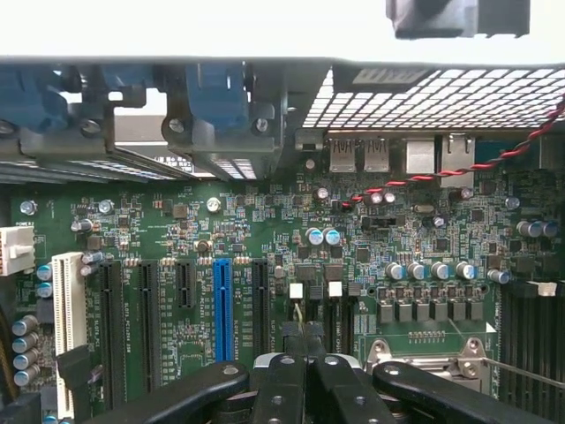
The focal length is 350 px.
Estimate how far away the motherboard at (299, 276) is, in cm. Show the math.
Physical size: about 30.8 cm
Edge pixels: (18, 304), (556, 251)
Size in pixels = sqrt((556 - 18)^2 + (304 - 251)^2) = 541 px
Depth = focal length * physical size / size in pixels = 350 * 30.8 / 541 = 19.9 cm
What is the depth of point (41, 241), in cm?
18.8
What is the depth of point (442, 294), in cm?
19.9
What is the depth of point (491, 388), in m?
0.20
